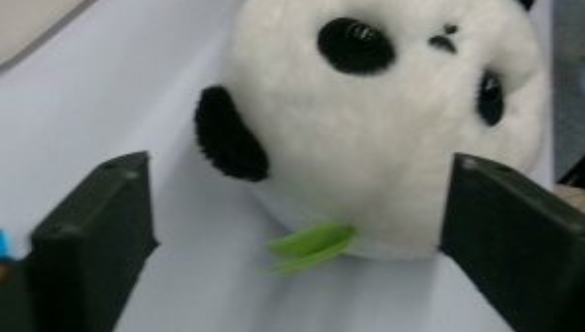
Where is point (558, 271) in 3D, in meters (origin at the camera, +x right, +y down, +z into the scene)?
(0.043, 0.017, 0.073)

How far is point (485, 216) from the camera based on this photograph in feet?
0.30

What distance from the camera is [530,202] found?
0.263ft

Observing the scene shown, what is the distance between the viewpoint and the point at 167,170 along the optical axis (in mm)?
221

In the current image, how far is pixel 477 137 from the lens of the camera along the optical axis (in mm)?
146

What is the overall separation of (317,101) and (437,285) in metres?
0.12

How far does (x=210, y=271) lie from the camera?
0.20m

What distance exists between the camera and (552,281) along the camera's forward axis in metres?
0.07

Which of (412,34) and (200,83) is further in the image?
(200,83)

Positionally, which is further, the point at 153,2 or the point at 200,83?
the point at 153,2

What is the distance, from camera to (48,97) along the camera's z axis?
235 millimetres

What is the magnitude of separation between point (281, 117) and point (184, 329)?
0.336 feet

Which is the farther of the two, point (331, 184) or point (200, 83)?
point (200, 83)

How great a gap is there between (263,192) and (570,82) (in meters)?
1.49

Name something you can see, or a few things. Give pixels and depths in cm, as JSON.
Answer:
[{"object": "small green leaf", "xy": [315, 244], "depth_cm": 15.4}]

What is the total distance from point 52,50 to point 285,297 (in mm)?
205

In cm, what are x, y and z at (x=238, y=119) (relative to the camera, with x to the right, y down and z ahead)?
(-2.0, -1.7, 15.3)

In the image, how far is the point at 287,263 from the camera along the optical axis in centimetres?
14.9
